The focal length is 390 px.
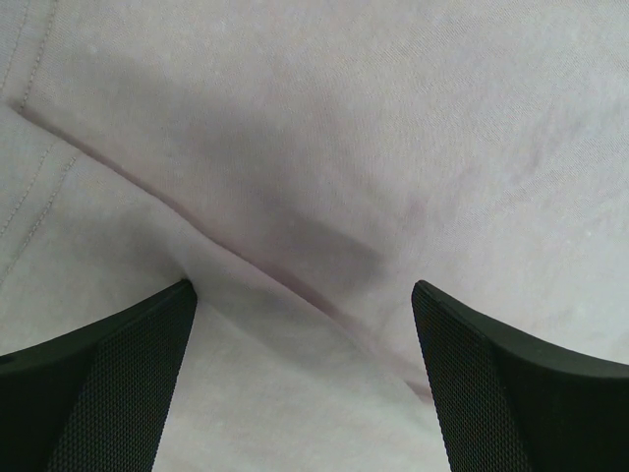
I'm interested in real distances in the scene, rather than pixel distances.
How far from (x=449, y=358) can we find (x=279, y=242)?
79 mm

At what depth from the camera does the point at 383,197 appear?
162 mm

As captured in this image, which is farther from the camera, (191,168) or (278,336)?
(278,336)

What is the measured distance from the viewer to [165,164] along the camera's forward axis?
13.9cm

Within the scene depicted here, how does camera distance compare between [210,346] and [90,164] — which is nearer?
[90,164]

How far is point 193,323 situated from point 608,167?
0.681ft

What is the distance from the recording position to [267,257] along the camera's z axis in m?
0.158

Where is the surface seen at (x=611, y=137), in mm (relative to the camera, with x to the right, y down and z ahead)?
(140, -49, 181)

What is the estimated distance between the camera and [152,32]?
0.416 feet

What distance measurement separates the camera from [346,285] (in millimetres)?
170

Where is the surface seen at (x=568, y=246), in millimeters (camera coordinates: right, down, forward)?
(127, 3, 193)

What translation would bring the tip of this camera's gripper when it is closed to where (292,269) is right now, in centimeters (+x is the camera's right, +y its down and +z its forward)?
(-0.4, -0.7, 1.2)

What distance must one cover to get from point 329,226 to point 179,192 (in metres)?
0.060

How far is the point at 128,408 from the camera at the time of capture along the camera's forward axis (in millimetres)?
98

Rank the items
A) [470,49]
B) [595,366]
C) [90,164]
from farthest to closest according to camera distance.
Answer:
1. [470,49]
2. [90,164]
3. [595,366]

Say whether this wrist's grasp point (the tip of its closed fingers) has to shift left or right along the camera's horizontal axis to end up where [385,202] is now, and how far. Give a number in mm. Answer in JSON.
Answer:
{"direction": "right", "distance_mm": 35}

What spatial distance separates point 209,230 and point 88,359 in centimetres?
7.4

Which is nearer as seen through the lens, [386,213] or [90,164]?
[90,164]

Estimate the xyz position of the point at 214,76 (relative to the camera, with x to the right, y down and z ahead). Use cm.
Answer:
(-3.6, -5.8, 13.5)

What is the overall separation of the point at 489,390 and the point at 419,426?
0.138m

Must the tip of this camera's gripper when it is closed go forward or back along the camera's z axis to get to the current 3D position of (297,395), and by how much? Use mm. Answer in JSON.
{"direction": "forward", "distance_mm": 31}

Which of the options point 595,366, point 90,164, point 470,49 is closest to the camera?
point 595,366

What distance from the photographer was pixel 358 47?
143mm

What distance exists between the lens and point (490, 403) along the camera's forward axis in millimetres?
82

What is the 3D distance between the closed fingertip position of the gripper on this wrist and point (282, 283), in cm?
1.5

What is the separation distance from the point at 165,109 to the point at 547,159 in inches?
6.52

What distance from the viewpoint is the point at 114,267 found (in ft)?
0.474
